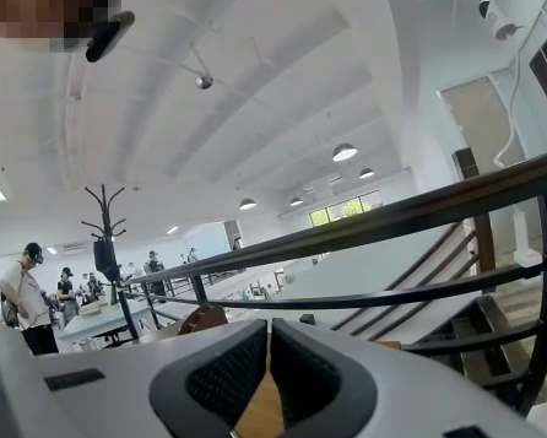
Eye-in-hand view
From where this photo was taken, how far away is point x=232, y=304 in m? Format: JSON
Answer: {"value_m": 0.80}
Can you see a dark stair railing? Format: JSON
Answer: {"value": true}
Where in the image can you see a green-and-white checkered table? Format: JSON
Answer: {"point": null}
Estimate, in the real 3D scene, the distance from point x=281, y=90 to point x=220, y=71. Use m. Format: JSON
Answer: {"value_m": 1.25}
